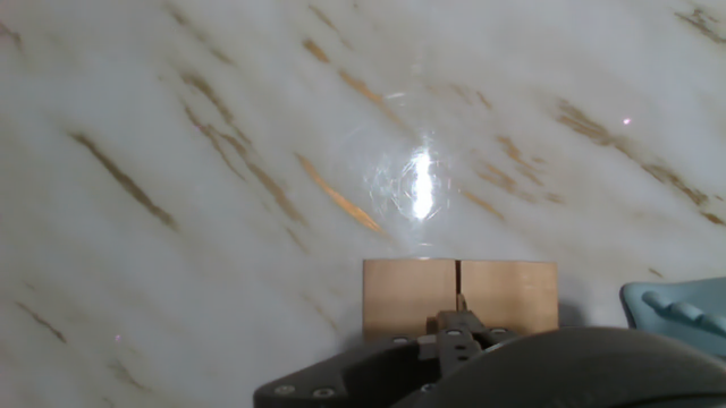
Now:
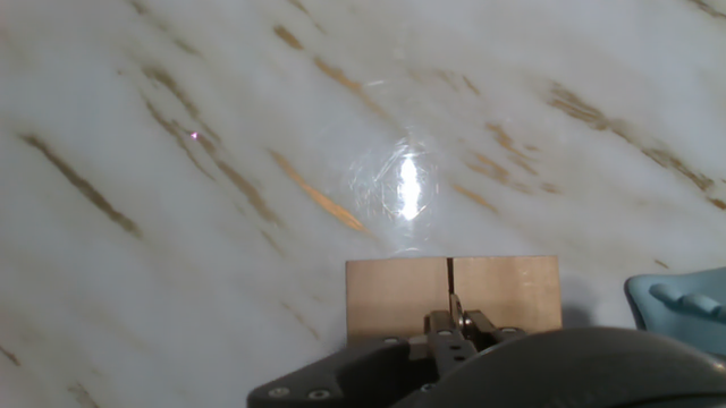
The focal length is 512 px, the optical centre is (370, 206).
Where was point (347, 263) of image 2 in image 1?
[364, 261]
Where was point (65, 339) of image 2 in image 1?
[106, 320]
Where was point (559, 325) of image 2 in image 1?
[556, 327]
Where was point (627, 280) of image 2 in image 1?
[623, 286]
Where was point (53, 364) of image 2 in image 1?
[95, 342]
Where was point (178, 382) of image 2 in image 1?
[207, 363]
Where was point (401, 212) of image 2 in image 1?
[415, 216]
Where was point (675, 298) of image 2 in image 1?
[664, 305]
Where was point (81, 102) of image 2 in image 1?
[125, 104]
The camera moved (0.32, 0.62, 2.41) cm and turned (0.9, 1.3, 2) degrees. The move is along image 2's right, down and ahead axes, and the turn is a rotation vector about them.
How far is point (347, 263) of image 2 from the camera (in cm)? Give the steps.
Match in image 1: (364, 261)
Lens distortion: small
Without the rotation = (364, 261) rotated by (-0.9, -1.3, -2) degrees = (354, 270)
Shift in x = 354 − 347 = 7 px, too small to triangulate
Depth ≈ 23.2 cm
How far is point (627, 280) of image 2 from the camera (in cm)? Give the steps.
Match in image 1: (623, 286)
Lens distortion: small
Without the rotation = (623, 286) rotated by (-0.9, -1.3, -2) degrees = (612, 285)
Shift in x = 612 − 627 = -15 px
Pixels from centre = 612 − 370 = 242 px
Depth = (focal length × move right − pixels from centre × move ahead) / shift = (512 × 0.32 − 242 × 2.41) / (-15) = (163.84 − 583.22) / (-15) = -419.38 / (-15) = 28.0 cm
